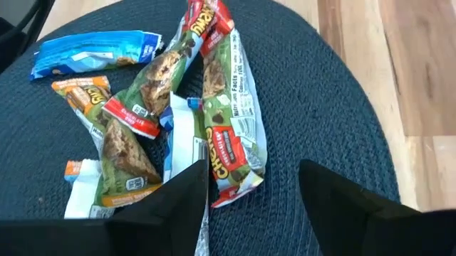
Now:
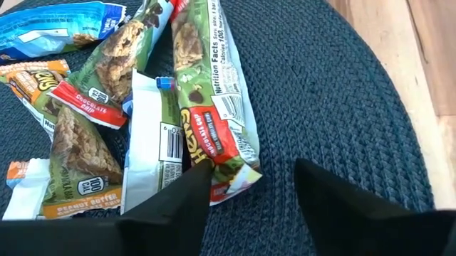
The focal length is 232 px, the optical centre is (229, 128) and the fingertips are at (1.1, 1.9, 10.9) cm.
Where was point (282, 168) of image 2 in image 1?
[287, 177]
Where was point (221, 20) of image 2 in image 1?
[240, 57]
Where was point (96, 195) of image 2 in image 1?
[138, 191]
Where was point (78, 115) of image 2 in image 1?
[123, 126]
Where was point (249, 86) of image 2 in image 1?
[262, 109]
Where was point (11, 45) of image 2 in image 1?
[63, 62]
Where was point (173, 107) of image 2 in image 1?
[202, 124]
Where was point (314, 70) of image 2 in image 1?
[316, 100]
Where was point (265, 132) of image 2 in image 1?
[274, 148]
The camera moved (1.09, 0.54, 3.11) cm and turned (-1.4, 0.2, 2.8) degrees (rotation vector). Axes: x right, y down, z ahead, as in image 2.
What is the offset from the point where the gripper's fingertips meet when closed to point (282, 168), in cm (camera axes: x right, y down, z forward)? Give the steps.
In image 1: (287, 177)
Lens distortion: small
Corrected for the turn = (287, 177) rotated by (1.4, -0.2, -2.8) degrees = (288, 168)
Disparity in x = 288 - 282 = 6 px, too small to triangulate
Depth by eye ≈ 11.2 cm
Right of the camera = (x - centre x) · depth / focal length = (282 - 229) · 11.2 / 232 = 2.6 cm
Down from the camera = (y - centre y) · depth / focal length = (168 - 128) · 11.2 / 232 = 1.9 cm
From the fingertips = (right, down, depth) - fingertips = (2.6, 1.9, 11.2) - (1.1, 1.9, 10.9) = (1.5, 0.0, 0.3) cm
Between the fingers? yes
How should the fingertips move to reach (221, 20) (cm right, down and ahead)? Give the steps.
In image 1: (240, 57)
Lens distortion: small
Corrected for the turn = (240, 57) rotated by (1.4, -0.2, -2.8) degrees = (236, 50)
Disparity in y = 50 - 20 = 30 px
Pixels from centre = 50 - 128 = -78 px
Depth = (focal length · move down - pixels from centre · move ahead) / disparity = (232 · 0.54 - (-78) · 3.11) / 30 = (125.28 - (-242.58)) / 30 = 367.86 / 30 = 12.3 cm
Right of the camera = (x - centre x) · depth / focal length = (221 - 229) · 12.3 / 232 = -0.4 cm
Down from the camera = (y - centre y) · depth / focal length = (20 - 128) · 12.3 / 232 = -5.7 cm
From the fingertips = (right, down, depth) - fingertips = (-0.4, -5.7, 12.3) - (1.1, 1.9, 10.9) = (-1.5, -7.6, 1.4) cm
Between the fingers? no
